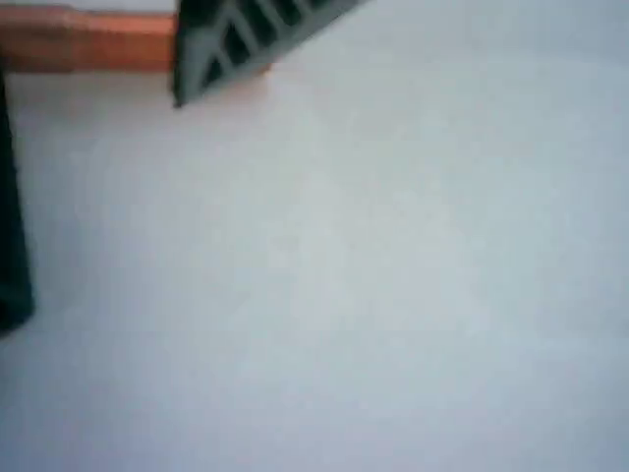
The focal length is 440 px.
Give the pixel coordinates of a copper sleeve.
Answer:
(88, 48)

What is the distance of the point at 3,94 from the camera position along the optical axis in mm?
135
